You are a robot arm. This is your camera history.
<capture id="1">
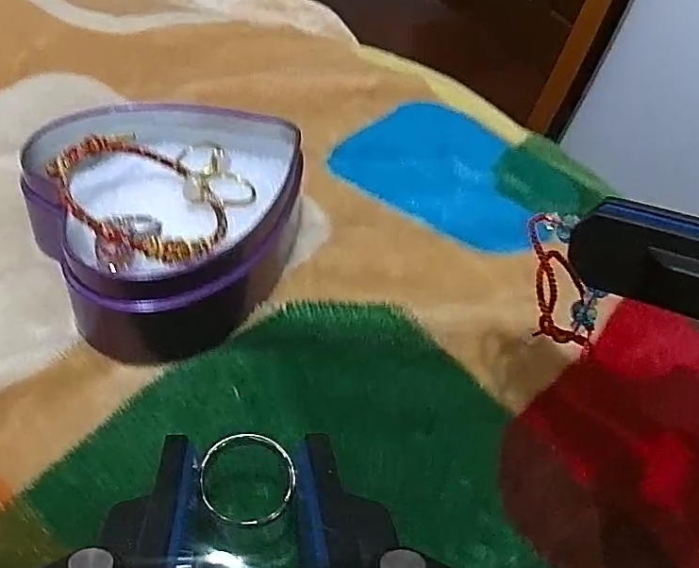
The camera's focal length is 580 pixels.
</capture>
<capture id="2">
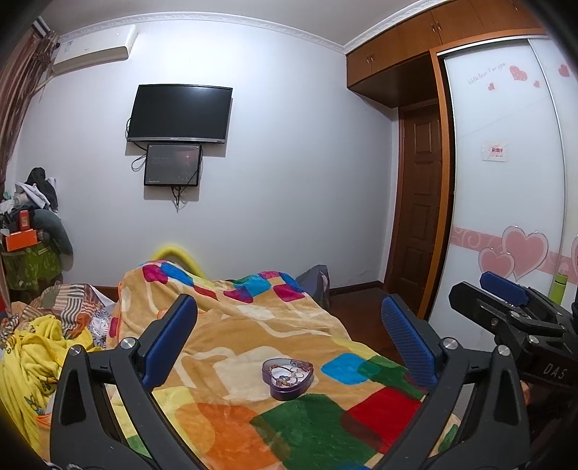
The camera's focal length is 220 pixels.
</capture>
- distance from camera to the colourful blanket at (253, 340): 48.6 cm
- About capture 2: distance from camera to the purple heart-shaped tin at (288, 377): 36.4 cm
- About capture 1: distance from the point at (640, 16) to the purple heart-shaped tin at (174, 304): 117.9 cm
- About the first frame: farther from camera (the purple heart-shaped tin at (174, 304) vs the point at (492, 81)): the point at (492, 81)
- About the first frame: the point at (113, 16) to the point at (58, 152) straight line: 15.4 cm
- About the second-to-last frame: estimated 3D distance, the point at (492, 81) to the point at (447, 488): 175.3 cm
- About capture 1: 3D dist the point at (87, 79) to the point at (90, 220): 13.5 cm
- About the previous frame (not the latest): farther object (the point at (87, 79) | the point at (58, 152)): the point at (87, 79)
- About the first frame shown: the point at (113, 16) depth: 28.6 cm
